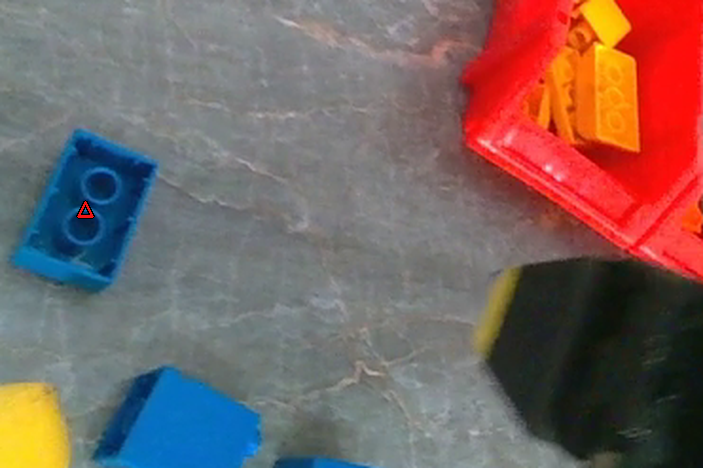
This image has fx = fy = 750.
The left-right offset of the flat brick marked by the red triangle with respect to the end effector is 11.7 centimeters left.
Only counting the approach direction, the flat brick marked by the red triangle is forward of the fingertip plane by 14.9 centimeters.
